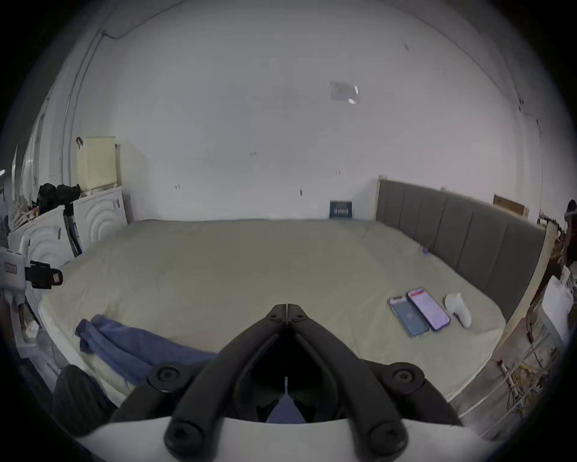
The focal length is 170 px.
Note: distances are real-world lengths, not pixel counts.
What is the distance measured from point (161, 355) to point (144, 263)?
1.594 ft

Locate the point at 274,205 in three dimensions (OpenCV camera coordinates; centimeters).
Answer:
(-10.2, -18.7, 124.1)

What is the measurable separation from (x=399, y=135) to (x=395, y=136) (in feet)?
0.171

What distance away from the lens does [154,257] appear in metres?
0.619

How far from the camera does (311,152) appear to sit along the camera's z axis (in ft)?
3.686

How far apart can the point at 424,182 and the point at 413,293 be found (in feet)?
4.352

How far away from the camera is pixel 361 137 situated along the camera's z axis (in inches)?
42.77

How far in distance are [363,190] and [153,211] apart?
70.67 inches

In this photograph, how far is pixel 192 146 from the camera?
105.3cm

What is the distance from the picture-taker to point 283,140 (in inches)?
42.80

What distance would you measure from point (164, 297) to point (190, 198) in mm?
990

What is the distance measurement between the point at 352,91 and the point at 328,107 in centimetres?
26.0

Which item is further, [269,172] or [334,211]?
[334,211]

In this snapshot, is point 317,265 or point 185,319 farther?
point 317,265

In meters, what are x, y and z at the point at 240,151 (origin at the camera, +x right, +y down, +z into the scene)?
(-0.339, -0.568, 1.097)

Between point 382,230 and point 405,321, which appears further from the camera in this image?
point 382,230

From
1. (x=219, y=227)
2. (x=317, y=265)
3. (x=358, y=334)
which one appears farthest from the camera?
(x=219, y=227)

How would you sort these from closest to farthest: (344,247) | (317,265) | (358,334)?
1. (358,334)
2. (317,265)
3. (344,247)

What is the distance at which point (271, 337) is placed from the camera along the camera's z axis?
73 mm

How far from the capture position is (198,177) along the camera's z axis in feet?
3.734

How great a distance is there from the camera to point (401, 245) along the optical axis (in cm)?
70.1

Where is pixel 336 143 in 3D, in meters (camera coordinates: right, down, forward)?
(0.345, -0.639, 1.101)

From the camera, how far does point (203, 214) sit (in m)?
1.234
